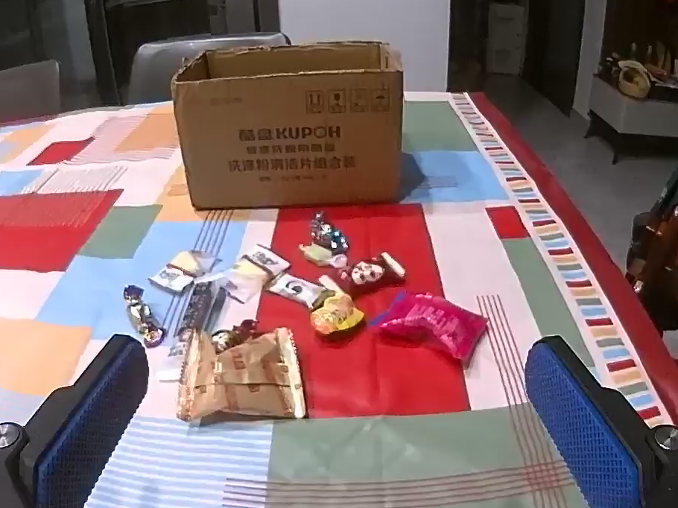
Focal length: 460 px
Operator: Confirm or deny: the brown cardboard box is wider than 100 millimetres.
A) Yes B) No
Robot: A
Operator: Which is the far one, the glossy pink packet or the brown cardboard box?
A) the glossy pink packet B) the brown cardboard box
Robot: B
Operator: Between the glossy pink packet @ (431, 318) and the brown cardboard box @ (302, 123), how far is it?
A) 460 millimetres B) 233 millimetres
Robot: B
